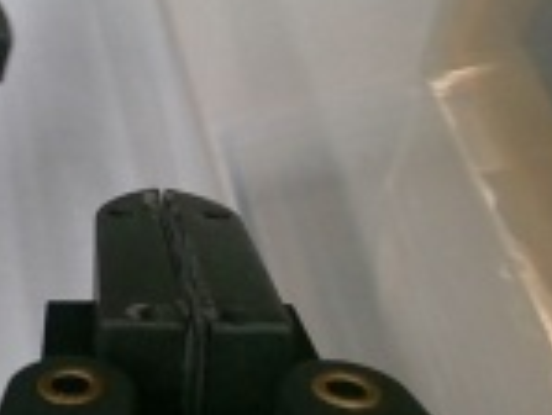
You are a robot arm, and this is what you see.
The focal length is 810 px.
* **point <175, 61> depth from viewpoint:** 13.7 cm
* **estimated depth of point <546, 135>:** 22.3 cm
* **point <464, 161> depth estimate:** 24.8 cm
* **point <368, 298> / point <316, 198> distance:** 3.2 cm
